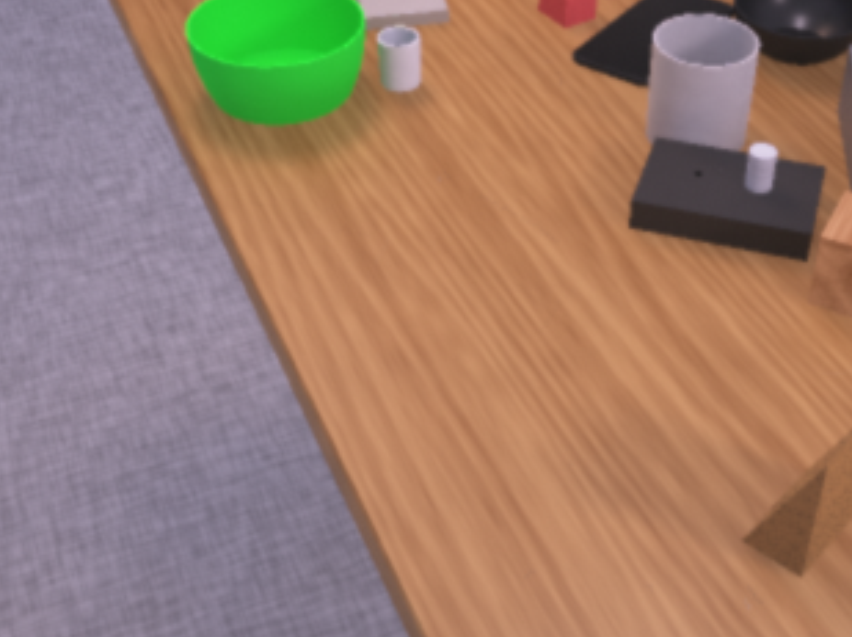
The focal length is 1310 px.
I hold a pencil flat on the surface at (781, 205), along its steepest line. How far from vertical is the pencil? about 89°
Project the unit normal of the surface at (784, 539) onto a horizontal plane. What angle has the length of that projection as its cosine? about 0°
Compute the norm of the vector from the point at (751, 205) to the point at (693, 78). about 10.2 cm
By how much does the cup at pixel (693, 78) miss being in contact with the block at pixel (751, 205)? about 1.0 cm
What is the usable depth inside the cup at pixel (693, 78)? about 7.7 cm
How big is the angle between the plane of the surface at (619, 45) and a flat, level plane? about 0°
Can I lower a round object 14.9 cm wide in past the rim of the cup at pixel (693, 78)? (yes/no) no
